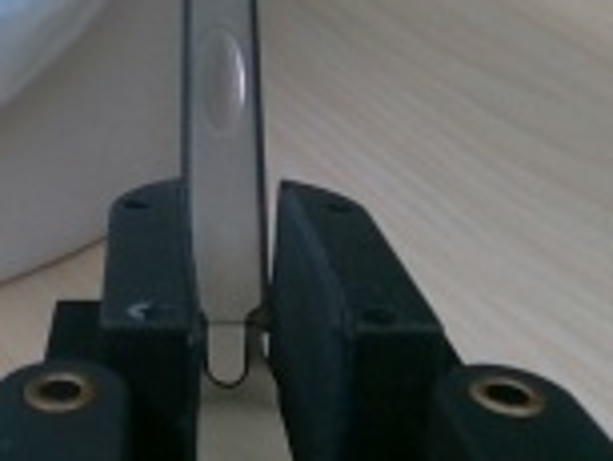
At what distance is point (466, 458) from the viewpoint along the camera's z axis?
0.068 m

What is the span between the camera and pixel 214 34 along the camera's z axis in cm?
11.9

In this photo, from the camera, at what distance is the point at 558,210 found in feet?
0.993

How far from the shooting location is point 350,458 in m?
0.079

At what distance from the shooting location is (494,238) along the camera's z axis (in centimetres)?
29.5

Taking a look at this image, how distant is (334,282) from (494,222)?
0.733 ft

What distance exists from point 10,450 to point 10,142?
18.3 centimetres

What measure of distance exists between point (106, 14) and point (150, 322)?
161mm

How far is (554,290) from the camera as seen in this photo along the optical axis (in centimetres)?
28.4

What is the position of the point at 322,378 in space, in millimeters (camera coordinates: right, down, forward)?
(1, 13, 82)

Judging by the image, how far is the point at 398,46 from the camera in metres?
0.350

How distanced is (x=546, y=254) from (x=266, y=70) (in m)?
0.123

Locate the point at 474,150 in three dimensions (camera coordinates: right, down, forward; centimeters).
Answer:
(5.6, -2.8, 31.8)

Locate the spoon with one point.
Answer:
(218,86)

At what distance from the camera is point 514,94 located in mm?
334
